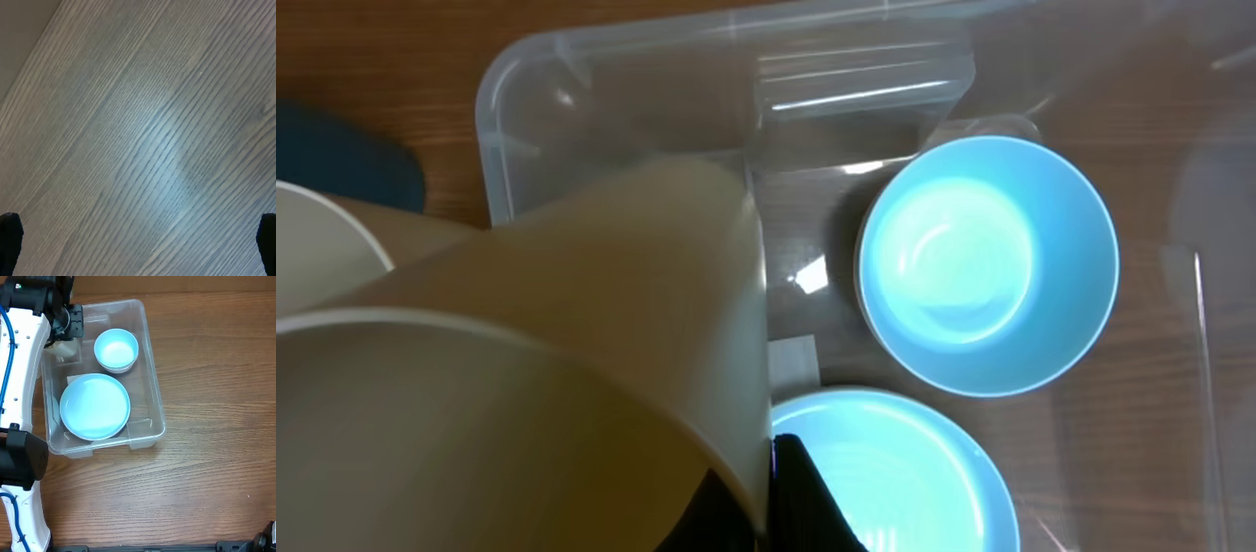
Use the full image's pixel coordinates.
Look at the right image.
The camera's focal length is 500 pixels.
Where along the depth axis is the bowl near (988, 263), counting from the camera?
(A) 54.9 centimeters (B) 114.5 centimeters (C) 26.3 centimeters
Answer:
(C) 26.3 centimeters
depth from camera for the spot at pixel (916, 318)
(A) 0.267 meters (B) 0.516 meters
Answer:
(A) 0.267 meters
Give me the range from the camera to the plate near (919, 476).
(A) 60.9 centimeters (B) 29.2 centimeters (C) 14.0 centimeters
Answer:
(B) 29.2 centimeters
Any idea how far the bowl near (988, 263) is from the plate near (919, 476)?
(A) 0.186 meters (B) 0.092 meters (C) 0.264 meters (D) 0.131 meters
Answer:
(D) 0.131 meters
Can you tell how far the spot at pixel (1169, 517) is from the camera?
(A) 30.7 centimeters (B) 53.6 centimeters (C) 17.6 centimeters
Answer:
(A) 30.7 centimeters
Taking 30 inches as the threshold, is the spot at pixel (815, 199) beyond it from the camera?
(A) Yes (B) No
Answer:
(B) No
